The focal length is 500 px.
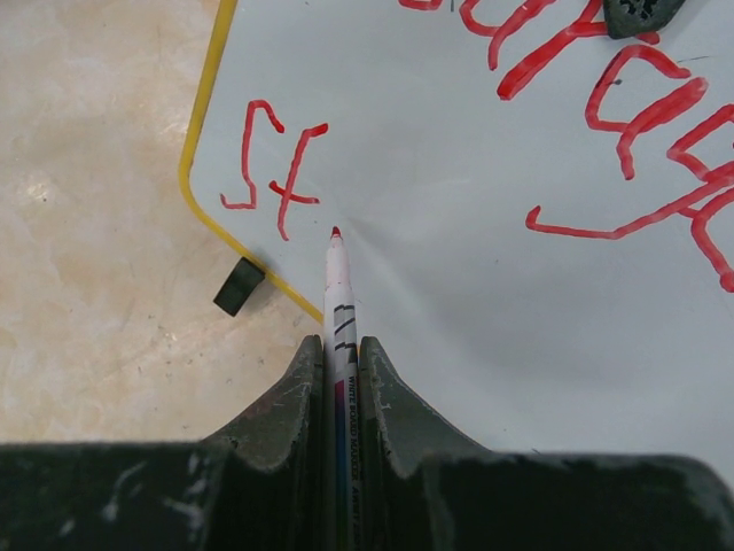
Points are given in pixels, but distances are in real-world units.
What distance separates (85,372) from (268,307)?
99 mm

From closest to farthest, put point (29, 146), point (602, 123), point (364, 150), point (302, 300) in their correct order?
point (602, 123)
point (364, 150)
point (302, 300)
point (29, 146)

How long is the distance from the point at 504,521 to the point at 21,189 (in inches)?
11.83

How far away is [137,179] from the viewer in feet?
0.854

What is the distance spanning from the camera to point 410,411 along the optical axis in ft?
0.287

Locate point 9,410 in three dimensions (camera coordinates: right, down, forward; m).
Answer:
(-0.181, 0.068, 0.246)

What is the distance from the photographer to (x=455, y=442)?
2.90 inches

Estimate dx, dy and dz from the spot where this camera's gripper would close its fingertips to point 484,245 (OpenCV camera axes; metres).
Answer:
(0.046, -0.032, 0.023)

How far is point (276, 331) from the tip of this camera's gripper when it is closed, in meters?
0.118

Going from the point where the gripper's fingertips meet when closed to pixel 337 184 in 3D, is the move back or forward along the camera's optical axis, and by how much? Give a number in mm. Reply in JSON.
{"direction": "forward", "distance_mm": 39}

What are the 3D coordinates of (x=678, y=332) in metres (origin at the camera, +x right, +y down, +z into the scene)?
(0.098, 0.018, 0.155)

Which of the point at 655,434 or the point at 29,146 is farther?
the point at 29,146

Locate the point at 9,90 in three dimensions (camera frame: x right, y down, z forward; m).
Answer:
(-0.190, -0.099, 0.260)

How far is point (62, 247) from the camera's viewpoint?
10.03 inches

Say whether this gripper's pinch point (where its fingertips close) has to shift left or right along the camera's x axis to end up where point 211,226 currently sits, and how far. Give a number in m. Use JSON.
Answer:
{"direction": "left", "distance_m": 0.069}

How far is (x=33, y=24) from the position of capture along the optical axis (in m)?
0.263

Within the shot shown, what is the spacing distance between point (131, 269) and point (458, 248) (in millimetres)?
174

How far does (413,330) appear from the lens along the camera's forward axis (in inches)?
8.37

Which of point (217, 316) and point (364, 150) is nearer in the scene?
point (364, 150)

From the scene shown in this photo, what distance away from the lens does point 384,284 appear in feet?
0.673

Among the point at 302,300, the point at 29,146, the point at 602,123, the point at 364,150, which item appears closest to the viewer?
the point at 602,123

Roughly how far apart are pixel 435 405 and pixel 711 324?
0.122 meters

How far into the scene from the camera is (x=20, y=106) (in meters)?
0.259

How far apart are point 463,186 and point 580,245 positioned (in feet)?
0.134

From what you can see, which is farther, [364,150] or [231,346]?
[231,346]

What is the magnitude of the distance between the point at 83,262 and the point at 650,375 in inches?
10.34

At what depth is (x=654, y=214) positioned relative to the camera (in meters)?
0.140
